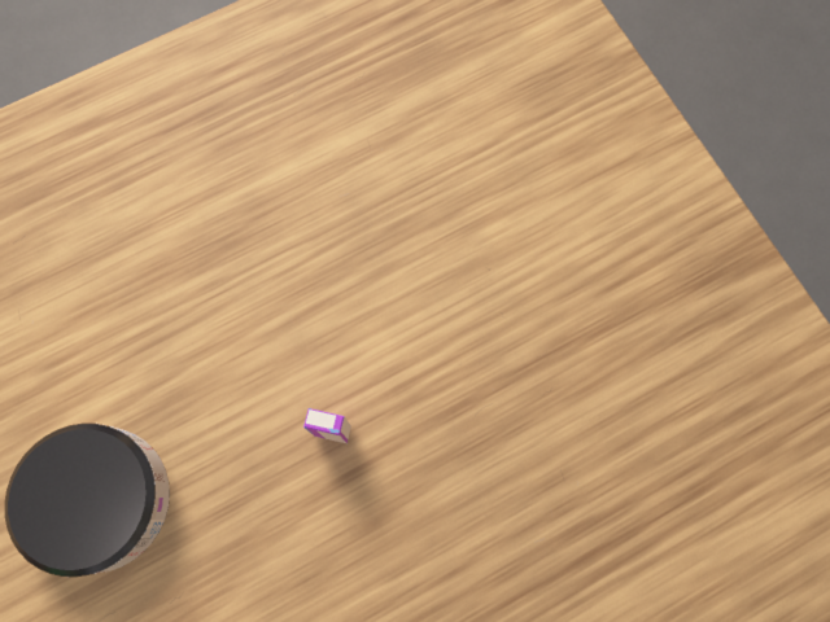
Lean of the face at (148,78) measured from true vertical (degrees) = 90
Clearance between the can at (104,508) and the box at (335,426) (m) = 0.091
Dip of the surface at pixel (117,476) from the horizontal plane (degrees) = 0
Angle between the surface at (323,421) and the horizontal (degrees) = 0
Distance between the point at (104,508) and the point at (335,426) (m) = 0.138
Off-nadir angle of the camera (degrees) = 15
